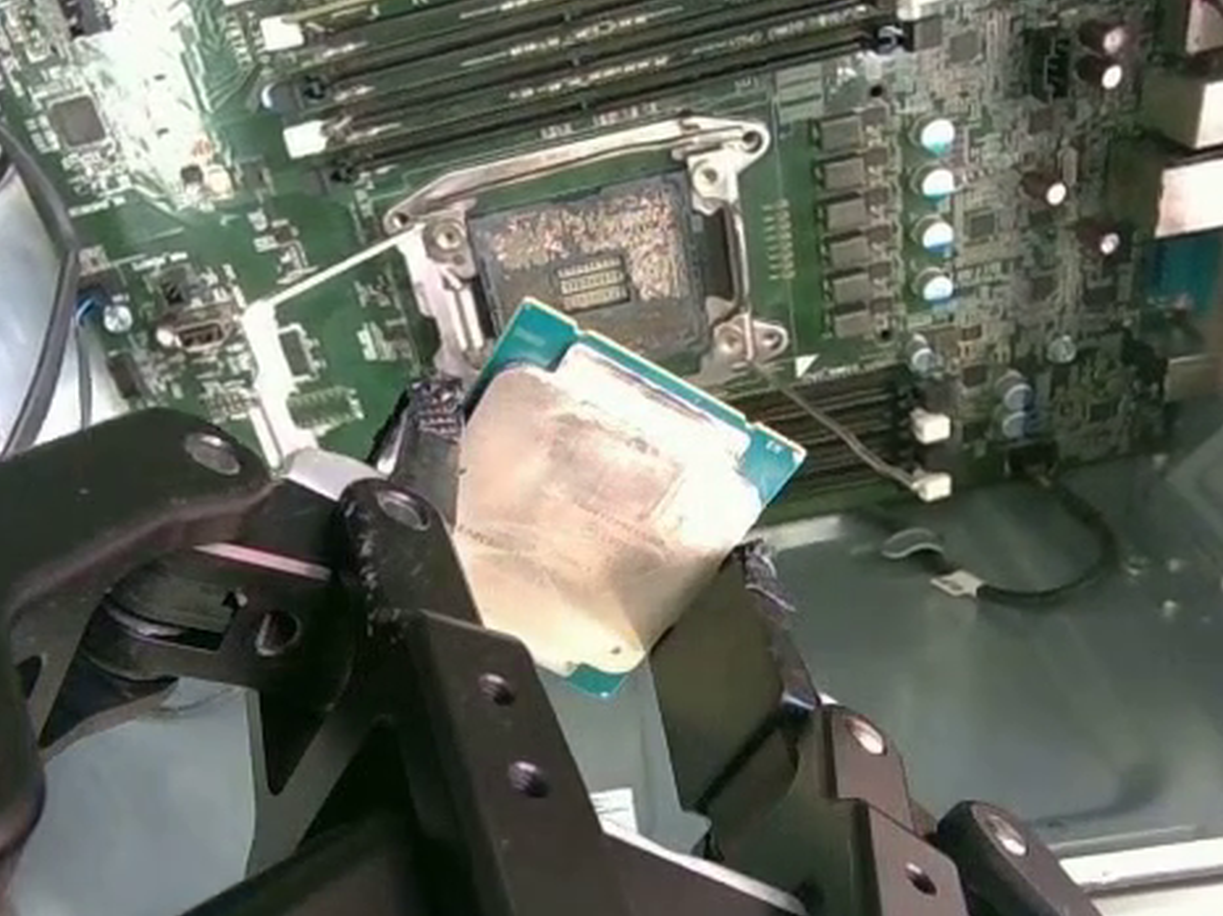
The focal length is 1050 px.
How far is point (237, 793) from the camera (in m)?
0.292
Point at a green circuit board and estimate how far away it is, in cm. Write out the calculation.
Position in the image: (237, 116)
Edges: (80, 227), (1121, 227)
Span in the image = 1121 - 80 = 1041 px
Real span ~ 28.1 cm
Distance from the camera = focal length * real span / span in the image = 1050 * 28.1 / 1041 = 28.3 cm
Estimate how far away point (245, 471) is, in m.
0.105
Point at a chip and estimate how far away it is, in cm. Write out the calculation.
Position in the image: (610, 258)
Edges: (486, 297), (698, 262)
Span in the image = sqrt((698 - 486)**2 + (297 - 262)**2) = 215 px
Real span ~ 5.9 cm
Distance from the camera = focal length * real span / span in the image = 1050 * 5.9 / 215 = 28.8 cm
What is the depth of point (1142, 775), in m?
0.231
